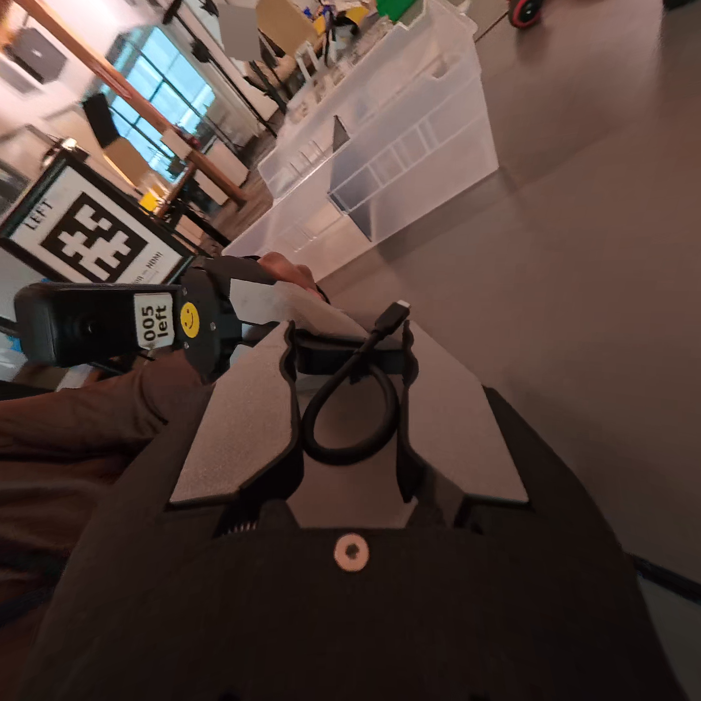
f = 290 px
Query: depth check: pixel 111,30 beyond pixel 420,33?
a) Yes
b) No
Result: a) Yes
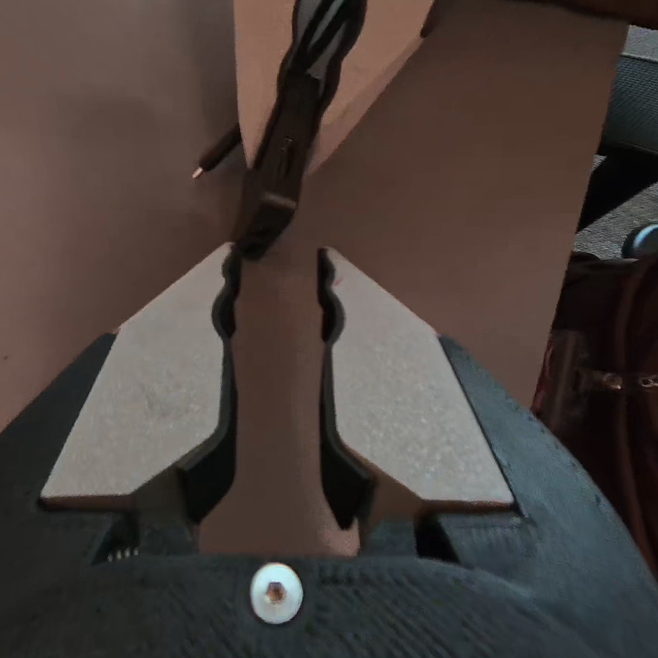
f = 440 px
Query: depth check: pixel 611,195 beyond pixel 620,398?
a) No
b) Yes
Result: b) Yes
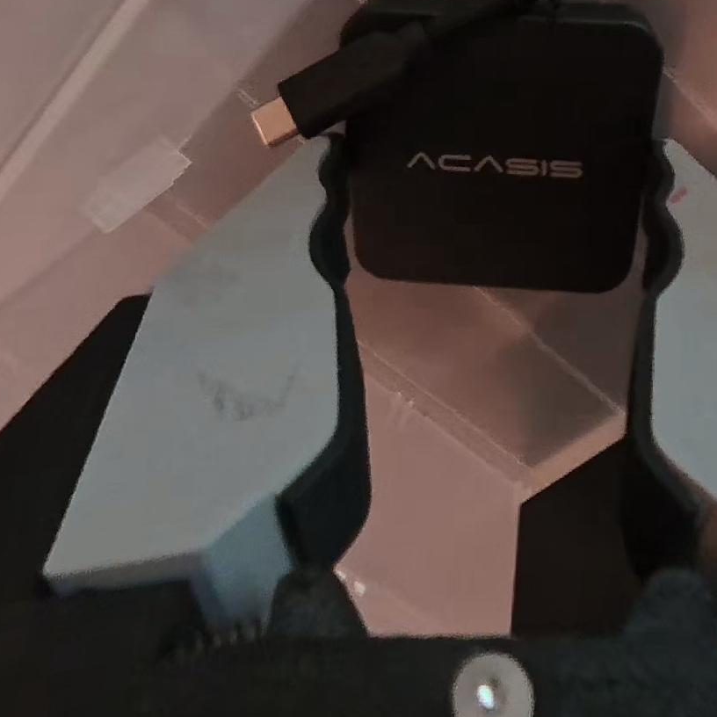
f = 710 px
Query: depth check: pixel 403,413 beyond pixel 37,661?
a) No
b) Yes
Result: b) Yes
